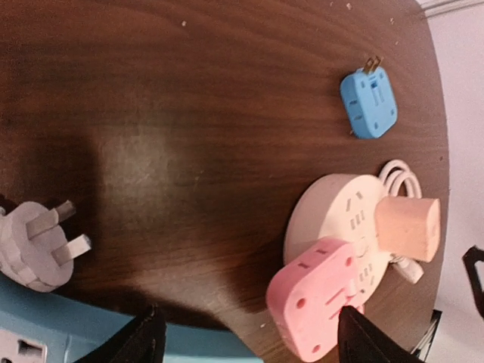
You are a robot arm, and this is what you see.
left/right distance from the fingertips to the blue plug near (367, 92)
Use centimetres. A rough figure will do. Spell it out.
Right nine centimetres
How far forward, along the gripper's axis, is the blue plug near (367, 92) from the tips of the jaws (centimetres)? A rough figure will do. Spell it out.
Thirteen centimetres
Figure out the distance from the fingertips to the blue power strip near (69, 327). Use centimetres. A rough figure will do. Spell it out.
Seven centimetres
